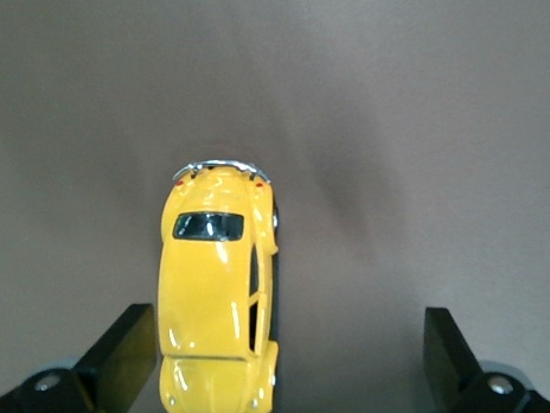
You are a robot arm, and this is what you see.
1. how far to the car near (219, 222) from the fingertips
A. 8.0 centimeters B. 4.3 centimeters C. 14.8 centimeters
B. 4.3 centimeters
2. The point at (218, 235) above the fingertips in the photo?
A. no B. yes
B. yes
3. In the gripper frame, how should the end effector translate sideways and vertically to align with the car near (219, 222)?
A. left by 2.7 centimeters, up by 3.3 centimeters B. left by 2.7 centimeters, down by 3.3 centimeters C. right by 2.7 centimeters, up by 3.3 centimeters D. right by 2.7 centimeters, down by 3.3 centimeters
A. left by 2.7 centimeters, up by 3.3 centimeters
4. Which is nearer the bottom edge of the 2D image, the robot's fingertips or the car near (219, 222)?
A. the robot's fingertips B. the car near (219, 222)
A. the robot's fingertips
